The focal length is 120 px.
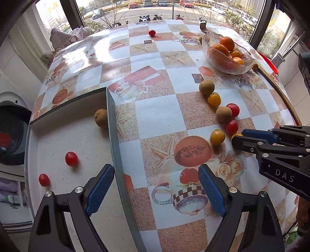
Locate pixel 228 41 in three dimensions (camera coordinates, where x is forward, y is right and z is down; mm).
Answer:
(177, 166, -210)

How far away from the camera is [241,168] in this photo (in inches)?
5.52

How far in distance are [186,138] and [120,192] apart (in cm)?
10.9

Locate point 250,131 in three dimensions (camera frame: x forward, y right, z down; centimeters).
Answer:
(13.1, 13.5, -0.1)

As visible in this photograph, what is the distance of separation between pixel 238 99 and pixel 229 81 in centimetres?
4.4

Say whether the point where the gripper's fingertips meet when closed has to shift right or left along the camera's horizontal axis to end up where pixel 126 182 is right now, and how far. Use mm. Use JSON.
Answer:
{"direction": "left", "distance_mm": 38}

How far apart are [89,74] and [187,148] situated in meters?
0.253

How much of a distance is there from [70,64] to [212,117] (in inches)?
15.77

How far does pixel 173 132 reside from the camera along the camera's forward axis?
0.164 metres

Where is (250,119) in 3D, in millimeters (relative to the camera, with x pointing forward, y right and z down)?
(166, 170, -24)

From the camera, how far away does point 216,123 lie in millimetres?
166

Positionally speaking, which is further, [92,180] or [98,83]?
[98,83]

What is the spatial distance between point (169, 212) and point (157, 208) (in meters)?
0.016

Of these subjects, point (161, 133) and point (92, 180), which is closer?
point (92, 180)

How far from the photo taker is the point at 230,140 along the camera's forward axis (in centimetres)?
15.6

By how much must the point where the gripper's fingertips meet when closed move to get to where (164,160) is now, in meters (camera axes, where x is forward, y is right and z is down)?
(0.021, 0.011, 0.002)

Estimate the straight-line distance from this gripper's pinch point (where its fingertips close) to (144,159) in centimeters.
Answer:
2.7

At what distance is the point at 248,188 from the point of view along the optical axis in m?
0.128

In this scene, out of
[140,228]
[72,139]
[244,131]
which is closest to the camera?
[140,228]

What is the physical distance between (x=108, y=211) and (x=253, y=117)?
0.284 metres

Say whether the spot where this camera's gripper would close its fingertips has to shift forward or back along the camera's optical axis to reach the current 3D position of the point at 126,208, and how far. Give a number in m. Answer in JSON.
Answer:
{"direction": "back", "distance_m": 0.019}

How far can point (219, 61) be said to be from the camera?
0.174 meters

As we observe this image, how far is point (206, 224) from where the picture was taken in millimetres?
118

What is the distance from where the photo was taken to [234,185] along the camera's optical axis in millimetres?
133

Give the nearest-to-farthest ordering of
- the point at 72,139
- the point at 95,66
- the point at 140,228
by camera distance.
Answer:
1. the point at 140,228
2. the point at 72,139
3. the point at 95,66

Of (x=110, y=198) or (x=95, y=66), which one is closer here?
(x=110, y=198)

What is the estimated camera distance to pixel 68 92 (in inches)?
8.06
